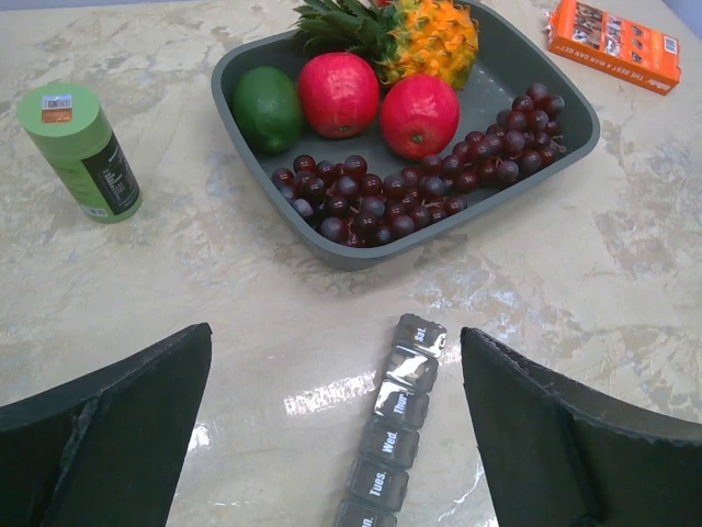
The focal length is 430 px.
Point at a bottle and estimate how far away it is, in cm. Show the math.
Location: (61, 115)
Endpoints: (55, 172), (112, 131)
Size in the image = sqrt((112 - 55)^2 + (172 - 131)^2) = 70 px
Physical size ≈ 5.0 cm
Distance from the camera = focal length * physical size / size in the image = 430 * 5.0 / 70 = 30.7 cm
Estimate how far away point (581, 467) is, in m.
0.071
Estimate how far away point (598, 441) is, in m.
0.067
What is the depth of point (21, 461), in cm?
6.3
